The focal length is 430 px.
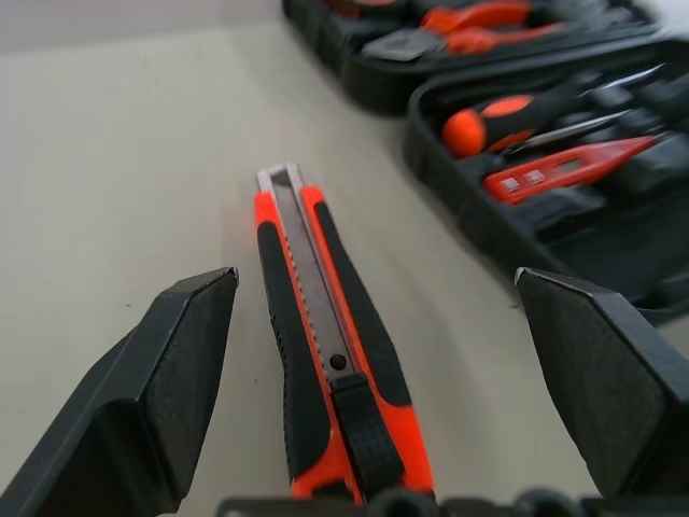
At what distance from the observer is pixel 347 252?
0.15 meters

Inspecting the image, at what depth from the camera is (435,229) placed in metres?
0.18

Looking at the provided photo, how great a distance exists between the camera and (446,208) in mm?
186

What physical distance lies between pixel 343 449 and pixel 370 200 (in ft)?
0.34

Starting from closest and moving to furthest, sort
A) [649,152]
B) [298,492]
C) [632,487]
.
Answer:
1. [632,487]
2. [298,492]
3. [649,152]

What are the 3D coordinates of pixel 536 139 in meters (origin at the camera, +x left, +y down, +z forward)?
(-0.093, -0.059, 0.204)

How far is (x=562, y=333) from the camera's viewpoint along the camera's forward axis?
8.3 centimetres

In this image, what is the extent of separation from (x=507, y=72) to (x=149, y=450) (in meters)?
0.23

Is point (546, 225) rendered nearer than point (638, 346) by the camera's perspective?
No

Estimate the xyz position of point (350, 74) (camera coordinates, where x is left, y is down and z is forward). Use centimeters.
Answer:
(-0.3, -9.6, 21.8)

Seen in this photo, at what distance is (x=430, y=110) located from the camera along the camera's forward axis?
0.20 meters

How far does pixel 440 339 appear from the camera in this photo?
0.485ft

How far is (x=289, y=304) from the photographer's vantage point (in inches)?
5.53

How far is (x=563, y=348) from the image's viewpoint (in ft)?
0.27

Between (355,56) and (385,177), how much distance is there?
2.78 inches

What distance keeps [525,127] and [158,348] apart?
19.8 cm

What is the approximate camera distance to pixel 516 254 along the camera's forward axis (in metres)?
0.16

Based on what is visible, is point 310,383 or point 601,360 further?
point 310,383

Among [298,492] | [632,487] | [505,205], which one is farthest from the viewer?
[505,205]

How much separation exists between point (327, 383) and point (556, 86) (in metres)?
0.21

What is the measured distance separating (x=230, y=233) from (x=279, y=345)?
54 mm

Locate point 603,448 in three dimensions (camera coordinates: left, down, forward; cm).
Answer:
(-4.3, 3.2, 7.0)
